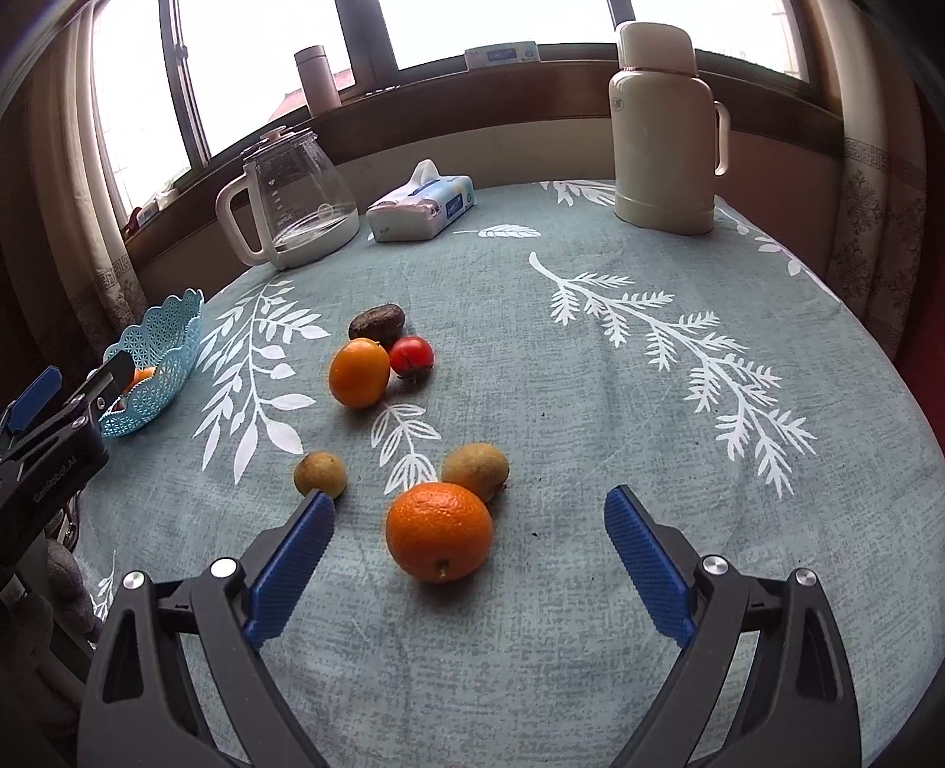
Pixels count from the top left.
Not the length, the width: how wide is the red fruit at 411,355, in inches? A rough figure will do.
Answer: Around 1 in, I'd say.
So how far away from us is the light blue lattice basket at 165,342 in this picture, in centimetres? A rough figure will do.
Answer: I'd say 34 cm.
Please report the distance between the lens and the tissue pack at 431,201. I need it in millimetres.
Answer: The camera is 384 mm from the tissue pack at 431,201.
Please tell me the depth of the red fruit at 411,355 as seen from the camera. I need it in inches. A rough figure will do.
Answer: The camera is 8 in from the red fruit at 411,355.
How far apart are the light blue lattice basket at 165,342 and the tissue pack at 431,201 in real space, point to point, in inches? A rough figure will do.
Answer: That's roughly 15 in.
